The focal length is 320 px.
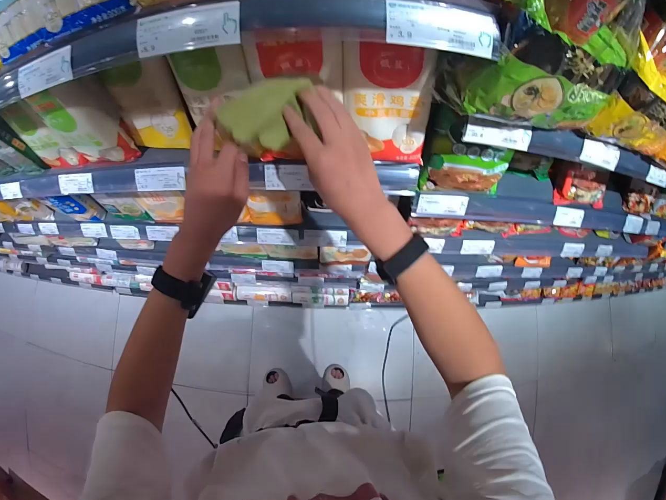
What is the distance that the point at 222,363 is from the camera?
144.8cm

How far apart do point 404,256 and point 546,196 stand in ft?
1.43

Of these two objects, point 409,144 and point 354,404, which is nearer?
point 409,144

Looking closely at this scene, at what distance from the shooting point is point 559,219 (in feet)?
1.86

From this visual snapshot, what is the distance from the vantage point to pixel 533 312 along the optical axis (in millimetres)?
1606

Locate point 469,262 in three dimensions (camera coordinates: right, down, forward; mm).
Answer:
(458, 44, 1011)

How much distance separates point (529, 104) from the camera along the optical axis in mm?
254

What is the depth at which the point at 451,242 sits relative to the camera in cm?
76.4

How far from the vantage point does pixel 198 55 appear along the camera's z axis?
28.7cm

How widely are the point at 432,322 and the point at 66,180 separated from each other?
25.93 inches

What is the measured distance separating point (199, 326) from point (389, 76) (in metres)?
1.45

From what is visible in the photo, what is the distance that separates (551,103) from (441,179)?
0.24 meters

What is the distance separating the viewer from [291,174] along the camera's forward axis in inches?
18.23

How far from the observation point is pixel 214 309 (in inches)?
58.04

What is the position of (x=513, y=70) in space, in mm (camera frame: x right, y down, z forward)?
(162, -152, 216)

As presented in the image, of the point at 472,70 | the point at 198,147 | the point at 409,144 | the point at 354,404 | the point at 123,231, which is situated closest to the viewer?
the point at 472,70

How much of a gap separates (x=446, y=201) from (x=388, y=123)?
209mm

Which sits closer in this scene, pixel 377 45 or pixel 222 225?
pixel 377 45

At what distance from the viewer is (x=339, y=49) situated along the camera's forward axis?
0.994 feet

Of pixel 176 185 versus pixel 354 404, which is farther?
pixel 354 404

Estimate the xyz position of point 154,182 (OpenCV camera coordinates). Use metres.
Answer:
(-0.288, -0.108, 0.458)

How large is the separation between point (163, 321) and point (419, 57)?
0.40 m

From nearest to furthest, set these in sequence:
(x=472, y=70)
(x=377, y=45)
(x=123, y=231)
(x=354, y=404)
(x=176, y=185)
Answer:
(x=472, y=70)
(x=377, y=45)
(x=176, y=185)
(x=354, y=404)
(x=123, y=231)
